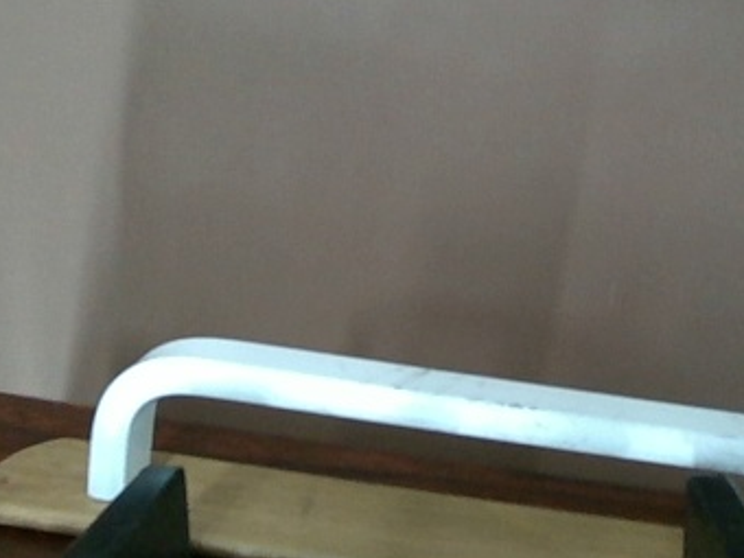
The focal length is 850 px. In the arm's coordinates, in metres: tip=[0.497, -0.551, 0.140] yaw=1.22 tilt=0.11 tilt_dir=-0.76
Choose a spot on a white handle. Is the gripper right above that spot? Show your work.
White handle: at (526, 421)
Spot straight below the gripper: (478, 291)
Gap right in the image: about 0.018 m
Gap up in the image: about 0.023 m (measured parallel to the ground, though from here the point appears below the landing spot)
Image right, in the arm's axes = (cos(yaw), sin(yaw)) = (cos(1.22), sin(1.22)) = (0.344, 0.939)
Image up, in the arm's axes = (-sin(yaw), cos(yaw)) = (-0.939, 0.344)
Move = gap right * image right + gap up * image up = 0.018 * (0.344, 0.939) + 0.023 * (-0.939, 0.344) = (-0.015, 0.025) m
Goal = tip + move = (0.497, -0.551) + (-0.015, 0.025) = (0.482, -0.526) m
Distance to move = sqrt((-0.015)^2 + 0.025^2) = 0.029 m
Lined up (within 0.02 m)? 0.029 >= 0.02, so no
